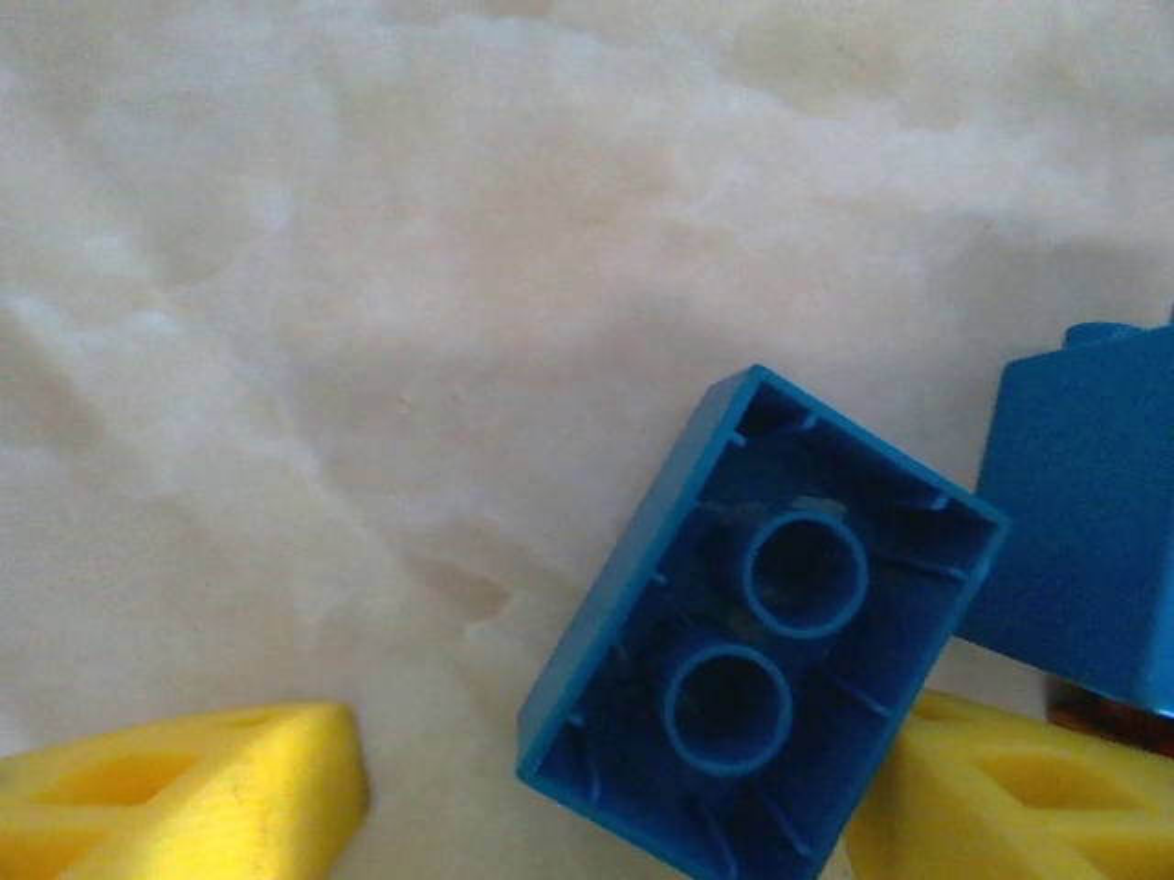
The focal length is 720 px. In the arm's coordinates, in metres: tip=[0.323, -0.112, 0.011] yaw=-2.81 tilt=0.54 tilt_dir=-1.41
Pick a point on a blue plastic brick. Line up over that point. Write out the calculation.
Blue plastic brick: at (719, 701)
Going straight down, the gripper lands at: (581, 709)
Offset right in the image ≈ 0.015 m
Offset up in the image ≈ 0.003 m
Image right, in the arm's axes = (cos(yaw), sin(yaw)) = (cos(-2.81), sin(-2.81)) = (-0.946, -0.326)
Image up, in the arm's axes = (-sin(yaw), cos(yaw)) = (0.326, -0.946)
Move = offset right × image right + offset up × image up = 0.015 × (-0.946, -0.326) + 0.003 × (0.326, -0.946) = (-0.013, -0.008) m
Goal = tip + move = (0.323, -0.112) + (-0.013, -0.008) = (0.310, -0.120) m
Length of the move = √((-0.013)² + (-0.008)²) = 0.015 m
Lined up before the move (within 0.02 m)? 0.015 < 0.02, so yes
